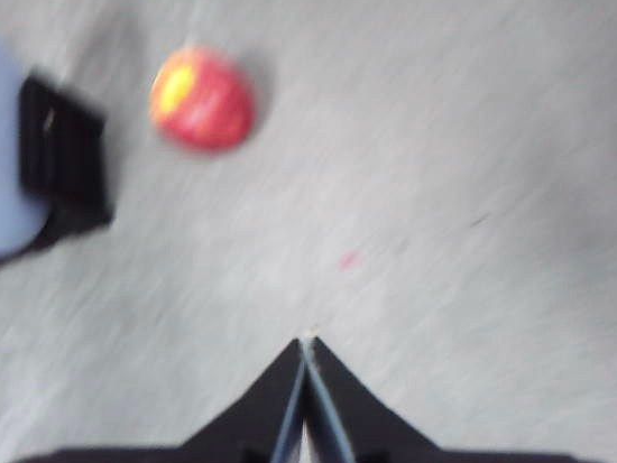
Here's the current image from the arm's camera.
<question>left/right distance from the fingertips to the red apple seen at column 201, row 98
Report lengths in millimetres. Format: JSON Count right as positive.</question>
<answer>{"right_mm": -75}</answer>
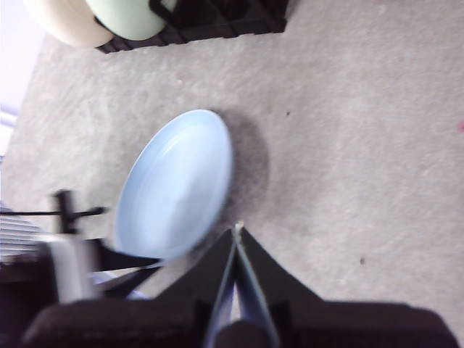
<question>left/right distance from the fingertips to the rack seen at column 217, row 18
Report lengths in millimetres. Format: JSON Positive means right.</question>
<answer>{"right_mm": -25}</answer>
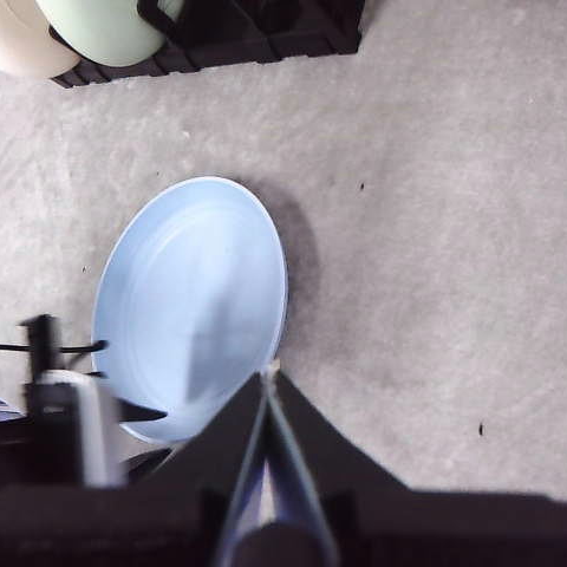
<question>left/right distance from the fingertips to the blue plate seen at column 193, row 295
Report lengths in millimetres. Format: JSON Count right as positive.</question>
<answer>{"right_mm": -61}</answer>
